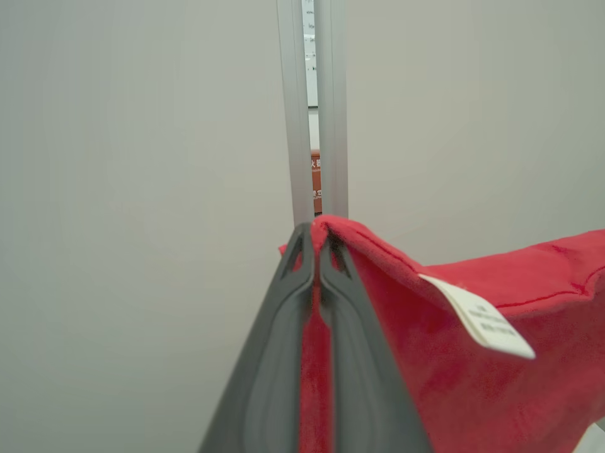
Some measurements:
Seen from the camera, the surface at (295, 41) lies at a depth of 14.0 in.
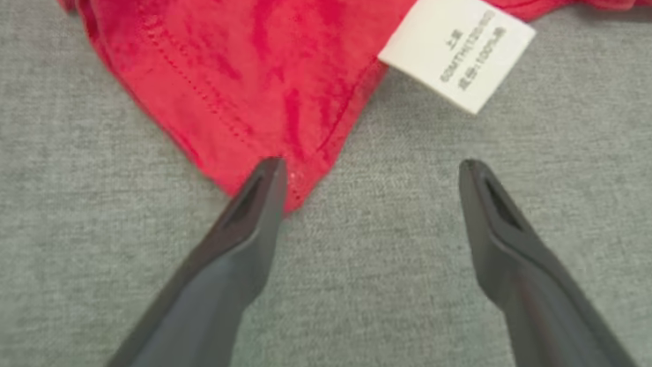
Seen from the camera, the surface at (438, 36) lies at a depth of 4.0 in.
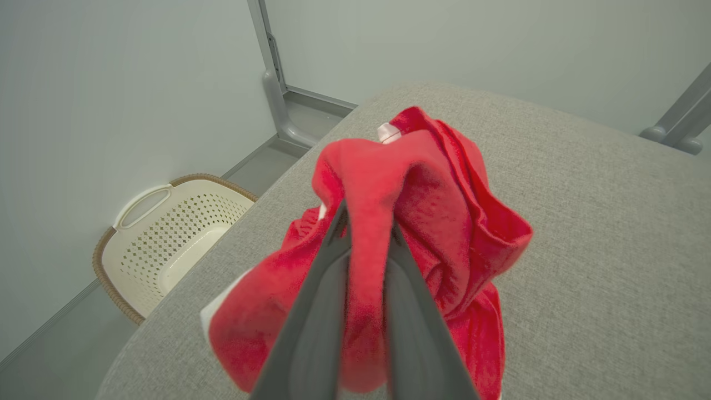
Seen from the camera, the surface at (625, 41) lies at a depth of 17.4 in.
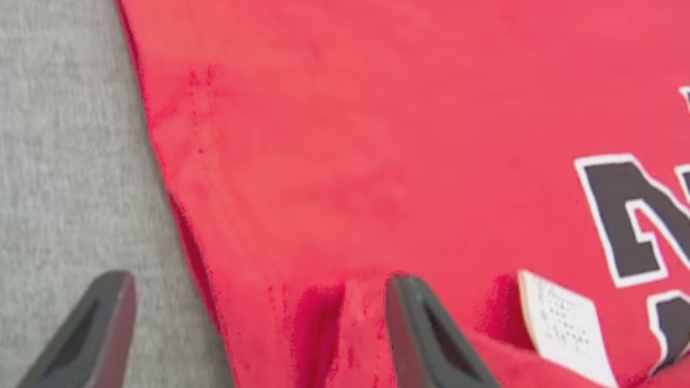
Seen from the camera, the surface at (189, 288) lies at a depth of 5.4 in.
